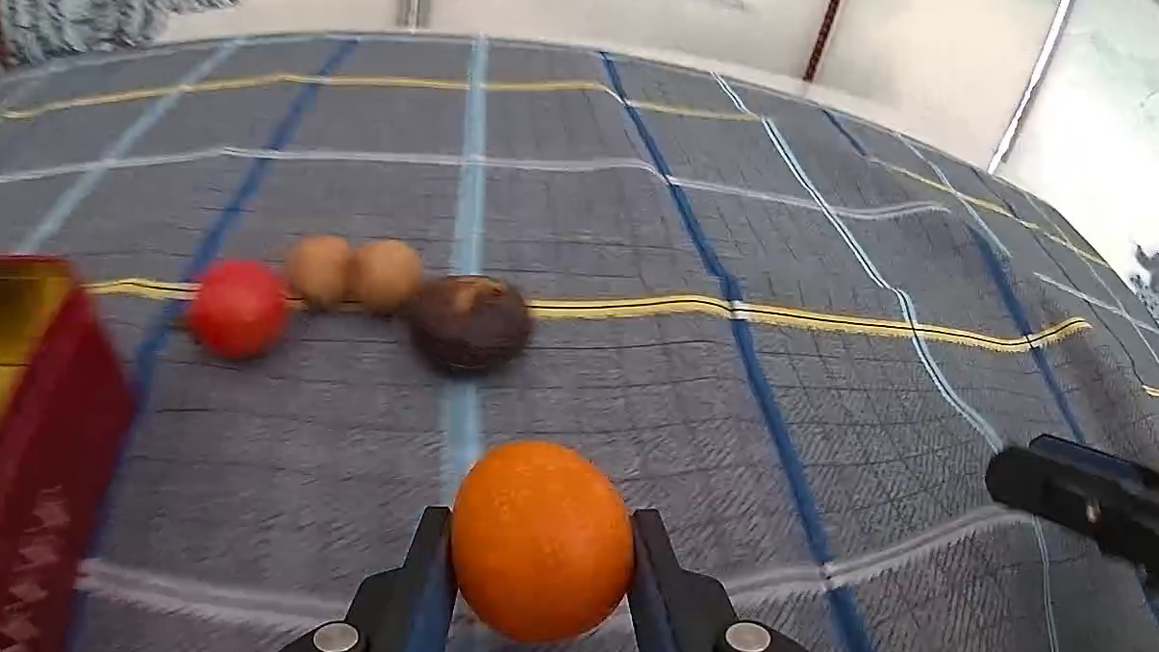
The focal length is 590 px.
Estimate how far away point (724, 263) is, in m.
0.249
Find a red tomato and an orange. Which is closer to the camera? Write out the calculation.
Red tomato: at (239, 309), depth ≈ 15.8 cm
Orange: at (539, 521), depth ≈ 10.1 cm
Compare the depths: 10.1 < 15.8
Closer: orange
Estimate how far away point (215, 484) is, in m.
0.142
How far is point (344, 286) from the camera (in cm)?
18.4
